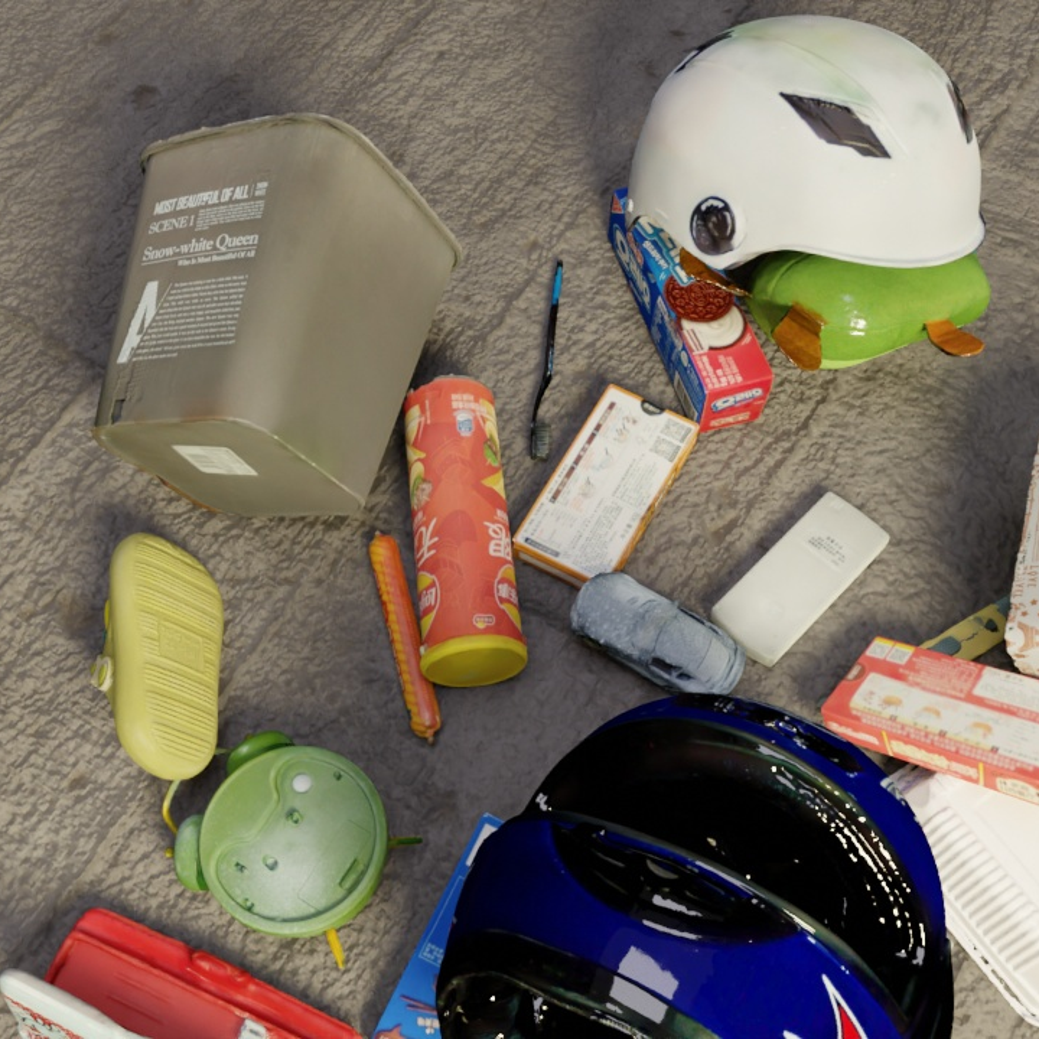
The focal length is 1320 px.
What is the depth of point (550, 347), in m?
1.017
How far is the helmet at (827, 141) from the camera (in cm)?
92.6
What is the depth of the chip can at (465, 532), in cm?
92.5
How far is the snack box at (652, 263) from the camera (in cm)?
101.6
